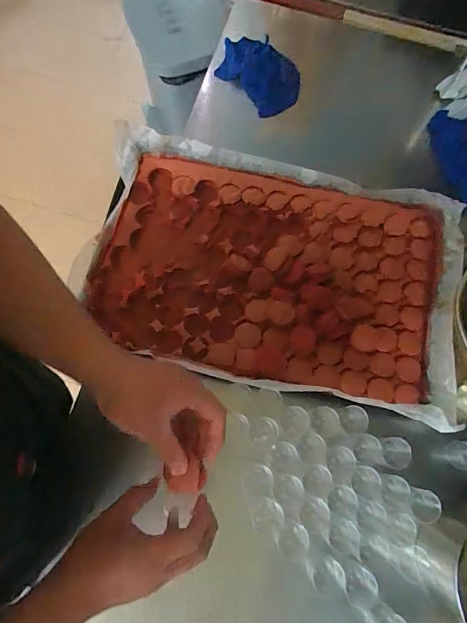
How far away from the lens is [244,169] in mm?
738

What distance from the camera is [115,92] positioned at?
1.69 metres

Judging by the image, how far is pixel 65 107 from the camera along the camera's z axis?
66.95 inches

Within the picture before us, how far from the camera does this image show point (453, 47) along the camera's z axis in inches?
35.28

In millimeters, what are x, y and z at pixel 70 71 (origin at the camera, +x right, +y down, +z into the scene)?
(-693, -1019, 1701)

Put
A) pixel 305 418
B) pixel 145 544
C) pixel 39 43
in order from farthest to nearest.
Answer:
pixel 39 43, pixel 305 418, pixel 145 544

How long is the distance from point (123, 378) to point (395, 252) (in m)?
0.53

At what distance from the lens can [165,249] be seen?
27.67 inches

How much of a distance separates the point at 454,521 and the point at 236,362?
0.39m

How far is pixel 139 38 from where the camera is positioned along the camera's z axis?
4.169 feet

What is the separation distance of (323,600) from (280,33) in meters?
1.15

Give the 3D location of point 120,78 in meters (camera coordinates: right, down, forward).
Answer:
(-0.471, -0.973, 1.677)

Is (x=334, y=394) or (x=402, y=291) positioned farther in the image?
(x=402, y=291)

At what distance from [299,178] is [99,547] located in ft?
2.09

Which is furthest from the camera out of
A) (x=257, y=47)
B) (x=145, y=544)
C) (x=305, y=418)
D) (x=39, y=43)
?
(x=39, y=43)

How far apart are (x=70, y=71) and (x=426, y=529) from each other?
1998 mm

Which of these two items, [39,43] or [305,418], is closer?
[305,418]

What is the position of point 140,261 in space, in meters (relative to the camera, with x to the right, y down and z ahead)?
(-0.162, -0.088, 0.700)

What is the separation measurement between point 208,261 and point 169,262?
69 mm

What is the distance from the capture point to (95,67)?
170.1 centimetres

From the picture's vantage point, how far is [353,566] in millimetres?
592

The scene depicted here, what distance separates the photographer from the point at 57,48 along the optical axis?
168.8cm

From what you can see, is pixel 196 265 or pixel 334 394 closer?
pixel 334 394
